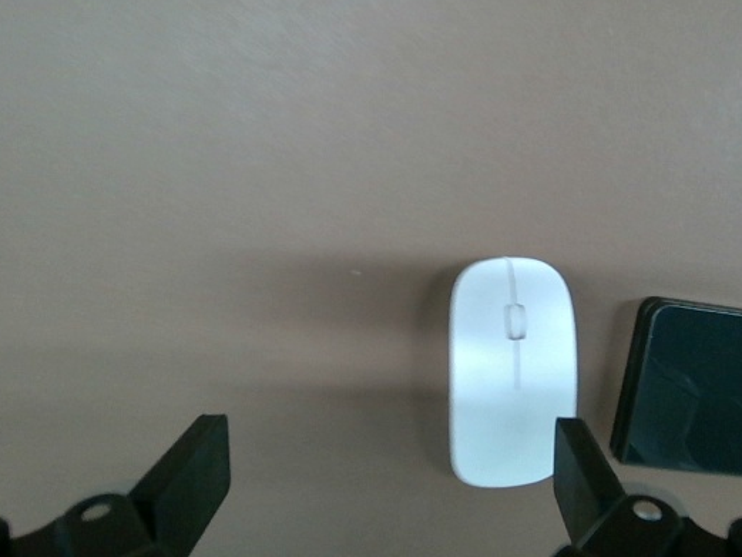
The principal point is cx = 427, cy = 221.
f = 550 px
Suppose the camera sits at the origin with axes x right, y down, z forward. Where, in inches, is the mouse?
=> [1.5, 2.6, 9.9]
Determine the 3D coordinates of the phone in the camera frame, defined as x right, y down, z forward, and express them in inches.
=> [5.4, 3.3, 10.9]
